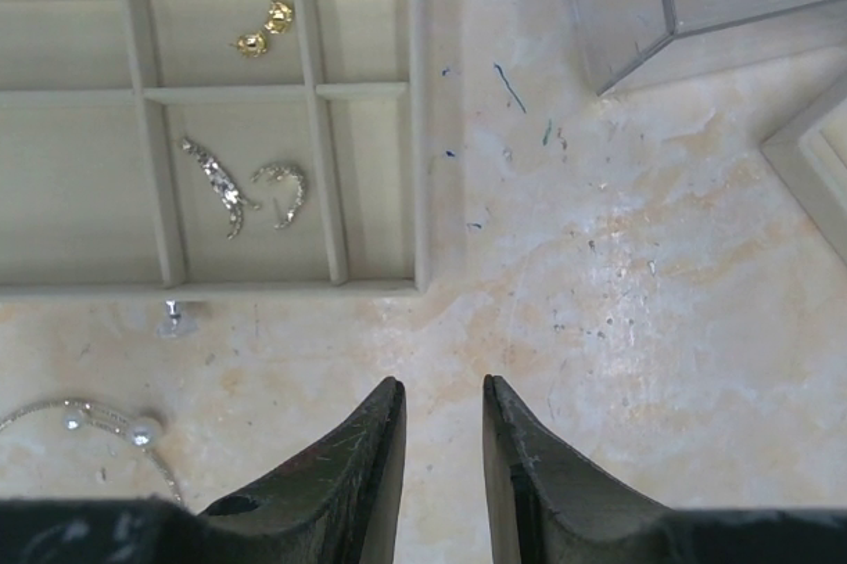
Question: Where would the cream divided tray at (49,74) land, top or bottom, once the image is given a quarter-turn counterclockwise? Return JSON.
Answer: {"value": "bottom"}

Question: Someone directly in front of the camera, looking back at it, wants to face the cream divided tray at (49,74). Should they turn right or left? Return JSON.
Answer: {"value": "right"}

